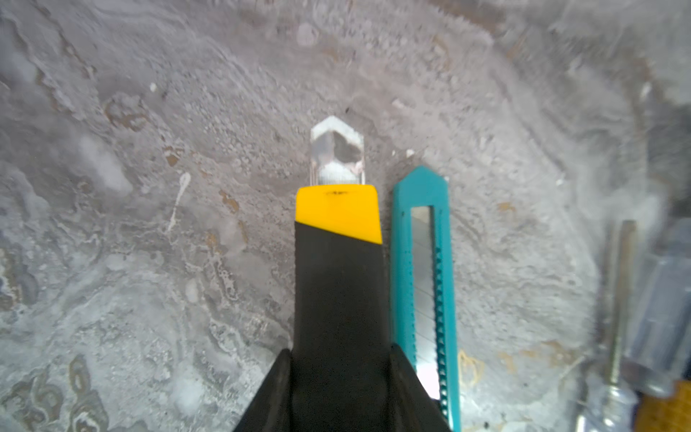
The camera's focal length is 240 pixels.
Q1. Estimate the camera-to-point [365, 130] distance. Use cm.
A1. Approximately 11.4 centimetres

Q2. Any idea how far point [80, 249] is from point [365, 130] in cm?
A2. Approximately 14.9 centimetres

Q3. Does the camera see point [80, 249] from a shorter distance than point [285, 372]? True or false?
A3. False

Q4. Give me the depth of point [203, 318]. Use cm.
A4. Approximately 12.0 centimetres

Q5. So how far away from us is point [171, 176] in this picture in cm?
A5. Approximately 11.7 centimetres

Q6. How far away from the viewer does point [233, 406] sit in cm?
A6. Approximately 12.1 centimetres

